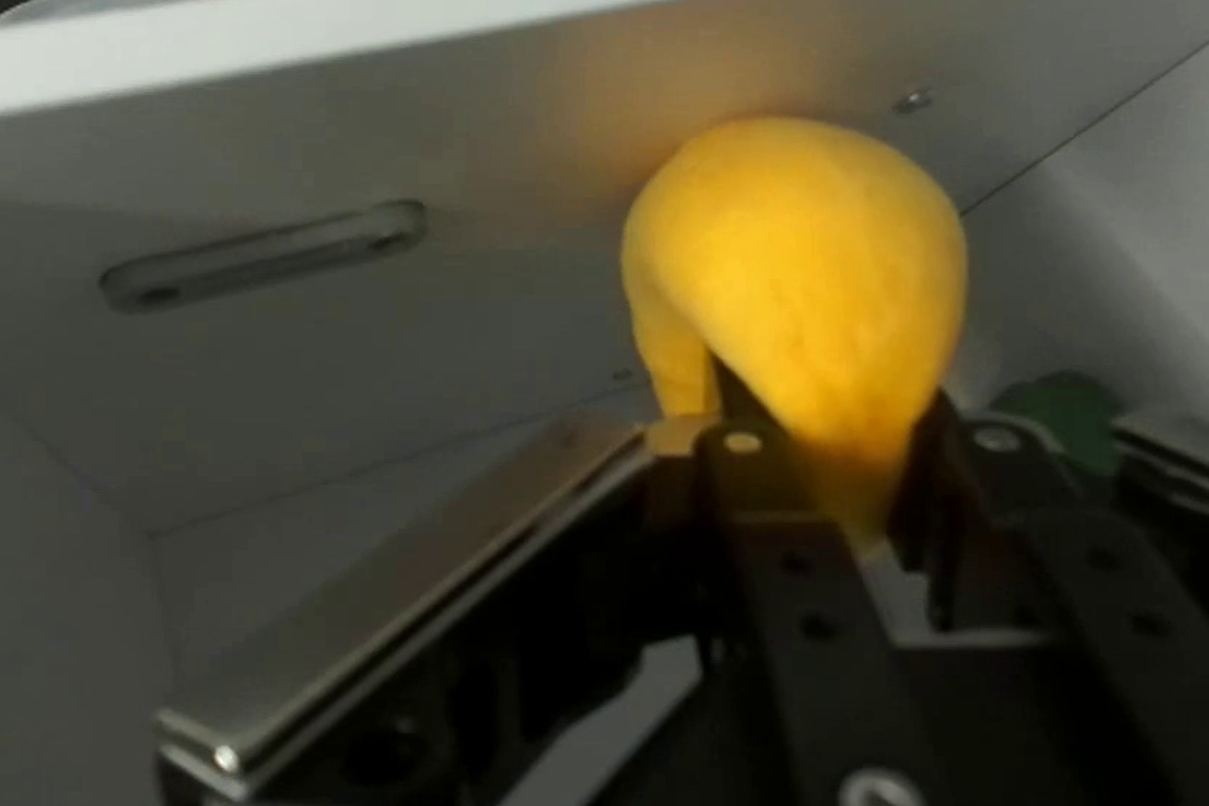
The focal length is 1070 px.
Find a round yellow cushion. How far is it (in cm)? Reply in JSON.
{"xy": [803, 247], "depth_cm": 14.2}
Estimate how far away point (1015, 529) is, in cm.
10.3
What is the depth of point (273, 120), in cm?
12.3
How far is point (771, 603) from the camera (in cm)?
9.4
